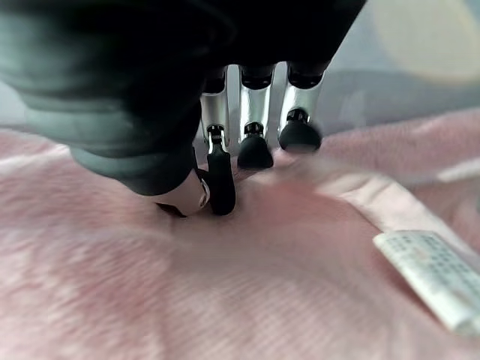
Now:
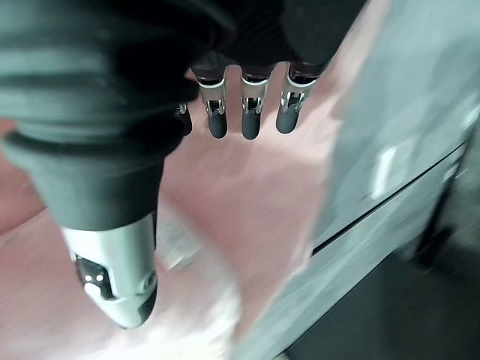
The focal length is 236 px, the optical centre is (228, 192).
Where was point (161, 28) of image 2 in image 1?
on the gripper
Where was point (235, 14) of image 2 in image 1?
on the gripper
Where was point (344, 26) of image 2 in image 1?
on the gripper
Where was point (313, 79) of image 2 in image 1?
on the gripper
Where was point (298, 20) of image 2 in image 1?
on the gripper
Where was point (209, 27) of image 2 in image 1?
on the gripper
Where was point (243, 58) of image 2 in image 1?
on the gripper
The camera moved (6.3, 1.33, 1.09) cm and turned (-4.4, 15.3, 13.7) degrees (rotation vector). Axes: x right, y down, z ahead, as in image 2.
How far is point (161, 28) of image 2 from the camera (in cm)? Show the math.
Match in image 1: it moves with the camera, so can't triangulate
Depth ≈ 5.5 cm
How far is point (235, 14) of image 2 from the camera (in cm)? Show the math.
Match in image 1: it moves with the camera, so can't triangulate
Depth ≈ 6.7 cm
